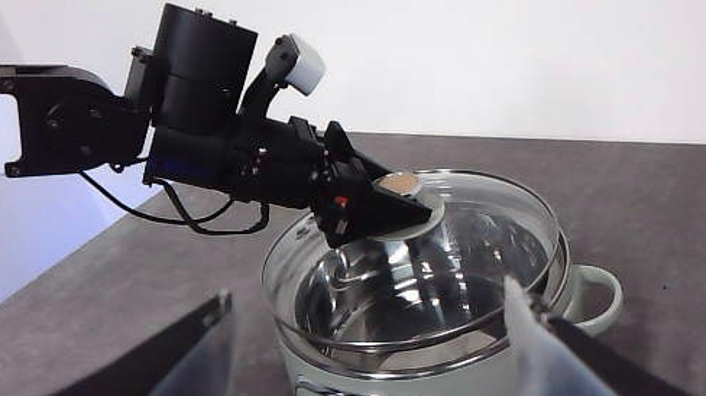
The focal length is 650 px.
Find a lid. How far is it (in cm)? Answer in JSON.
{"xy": [408, 289], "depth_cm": 61.0}
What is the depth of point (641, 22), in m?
0.796
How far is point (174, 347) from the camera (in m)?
0.101
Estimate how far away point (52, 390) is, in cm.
70.0
